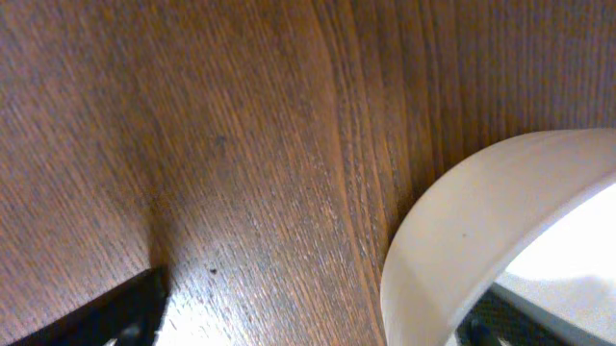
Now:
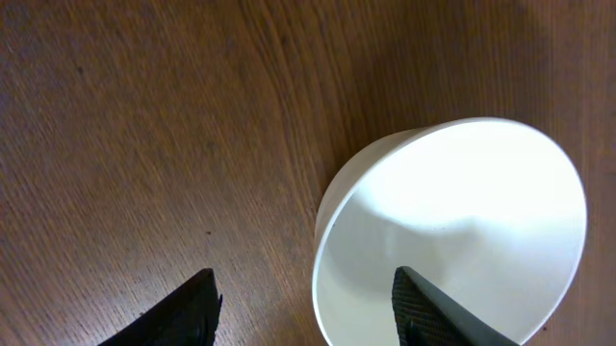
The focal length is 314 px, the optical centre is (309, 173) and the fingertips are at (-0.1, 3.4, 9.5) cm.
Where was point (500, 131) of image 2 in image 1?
out of view
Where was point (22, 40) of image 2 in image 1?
out of view
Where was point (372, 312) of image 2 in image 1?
out of view
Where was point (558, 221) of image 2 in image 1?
out of view
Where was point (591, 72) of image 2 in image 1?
out of view
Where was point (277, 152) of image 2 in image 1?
[325, 155]
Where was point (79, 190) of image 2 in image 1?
[9, 205]
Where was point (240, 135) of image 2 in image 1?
[267, 126]
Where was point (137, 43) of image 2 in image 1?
out of view
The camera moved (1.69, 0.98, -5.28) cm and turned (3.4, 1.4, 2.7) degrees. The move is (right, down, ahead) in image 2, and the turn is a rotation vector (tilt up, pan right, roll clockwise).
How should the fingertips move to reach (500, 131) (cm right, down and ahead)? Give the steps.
In image 1: out of view, so can't triangulate
Depth by eye ~ 12.1 cm
Right of the camera = (x - centre x) * depth / focal length = (500 - 309) * 12.1 / 314 = 7.4 cm
Down from the camera = (y - centre y) * depth / focal length = (131 - 173) * 12.1 / 314 = -1.6 cm
From the fingertips = (right, down, depth) - fingertips = (7.4, -1.6, 12.1) - (-0.1, 3.4, 9.5) = (7.5, -5.0, 2.6) cm
Between the fingers? no
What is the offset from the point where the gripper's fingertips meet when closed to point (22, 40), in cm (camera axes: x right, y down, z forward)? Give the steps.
In image 1: out of view, so can't triangulate
Depth by eye ~ 11.7 cm
Right of the camera = (x - centre x) * depth / focal length = (22 - 309) * 11.7 / 314 = -10.7 cm
Down from the camera = (y - centre y) * depth / focal length = (40 - 173) * 11.7 / 314 = -5.0 cm
From the fingertips = (right, down, depth) - fingertips = (-10.7, -5.0, 11.7) - (-0.1, 3.4, 9.5) = (-10.6, -8.4, 2.2) cm
Between the fingers? no
